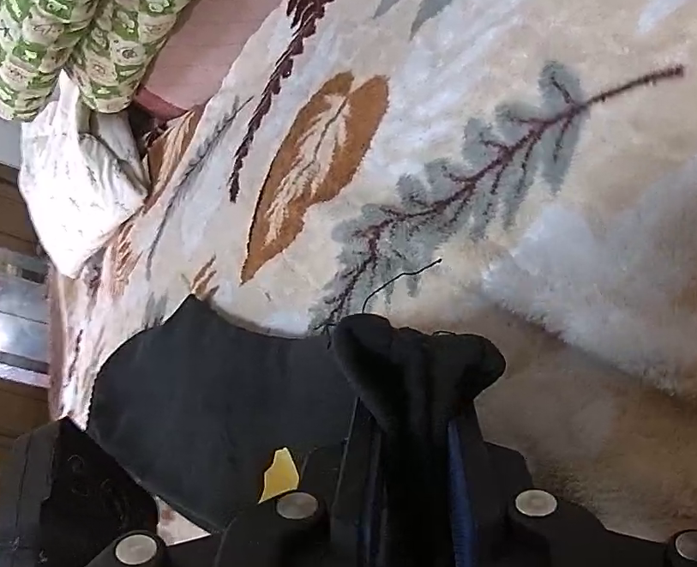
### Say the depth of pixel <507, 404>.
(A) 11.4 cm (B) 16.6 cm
B

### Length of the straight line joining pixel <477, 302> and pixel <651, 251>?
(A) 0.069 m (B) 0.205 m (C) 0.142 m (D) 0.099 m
A

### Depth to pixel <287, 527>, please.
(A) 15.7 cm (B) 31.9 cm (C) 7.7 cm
C

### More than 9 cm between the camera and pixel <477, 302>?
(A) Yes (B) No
A

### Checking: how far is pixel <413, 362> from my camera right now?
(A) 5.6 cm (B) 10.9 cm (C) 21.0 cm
B

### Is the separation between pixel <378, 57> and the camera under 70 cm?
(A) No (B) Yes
B

